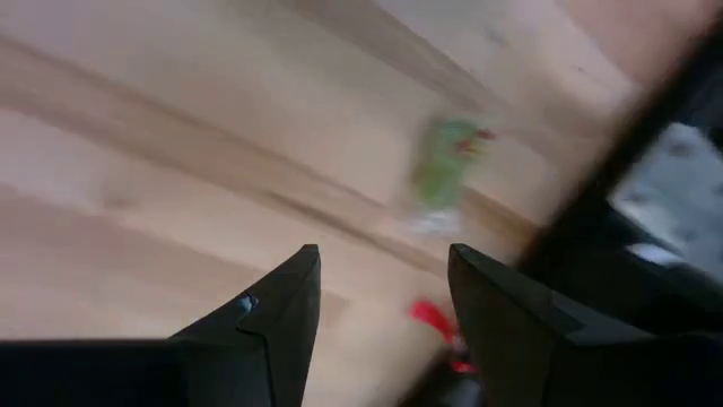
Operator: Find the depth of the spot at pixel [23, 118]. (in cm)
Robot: about 13.2 centimetres
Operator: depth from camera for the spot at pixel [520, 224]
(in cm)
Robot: about 21.0 centimetres
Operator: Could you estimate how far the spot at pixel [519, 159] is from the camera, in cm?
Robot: about 19.0 centimetres
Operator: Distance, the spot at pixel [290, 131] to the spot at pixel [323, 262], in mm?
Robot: about 71 millimetres
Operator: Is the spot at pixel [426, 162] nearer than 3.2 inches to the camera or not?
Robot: nope
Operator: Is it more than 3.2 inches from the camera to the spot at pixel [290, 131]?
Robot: yep
